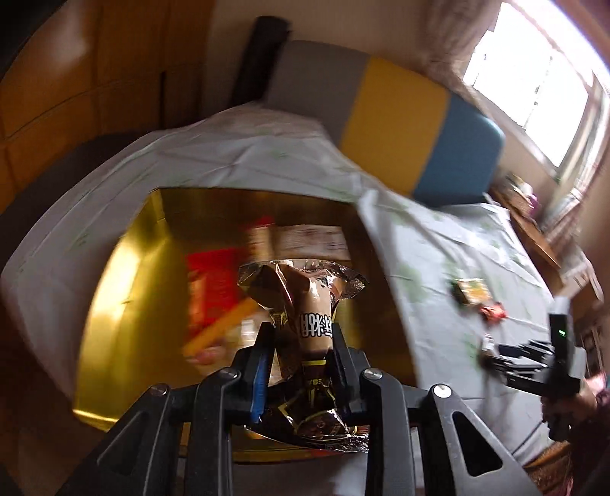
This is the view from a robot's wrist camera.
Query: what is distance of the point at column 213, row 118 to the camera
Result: 0.589 metres.
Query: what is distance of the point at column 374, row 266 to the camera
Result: 0.250 metres.
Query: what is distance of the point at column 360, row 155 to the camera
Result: 0.874 metres.
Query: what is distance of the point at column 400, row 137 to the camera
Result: 0.791 metres.
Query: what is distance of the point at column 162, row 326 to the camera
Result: 0.193 metres.
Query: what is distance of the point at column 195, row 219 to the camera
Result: 0.286 metres.
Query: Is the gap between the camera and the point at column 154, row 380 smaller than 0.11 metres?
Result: No.
